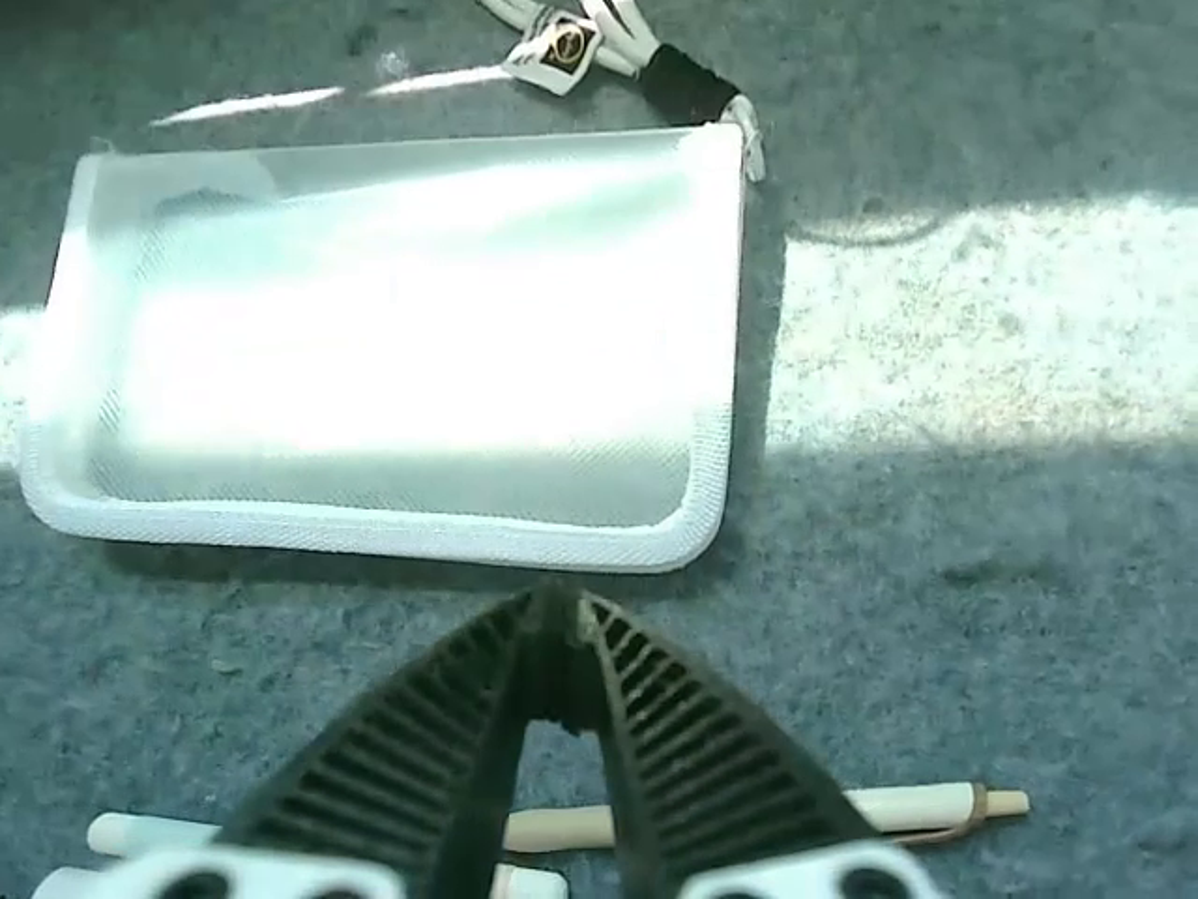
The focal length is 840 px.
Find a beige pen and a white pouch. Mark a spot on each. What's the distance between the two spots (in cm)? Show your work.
Beige pen: pixel (899, 811), depth ≈ 21.5 cm
White pouch: pixel (395, 319), depth ≈ 27.4 cm
Offset across the image ≈ 19.7 cm
Depth offset = 27.4 − 21.5 = 5.9 cm
Total distance = √(offset across the image² + depth offset²) = √(19.7² + 5.9²) = 20.6 cm
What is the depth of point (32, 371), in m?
0.293
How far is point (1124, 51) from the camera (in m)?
0.254
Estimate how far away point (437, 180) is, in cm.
28.2
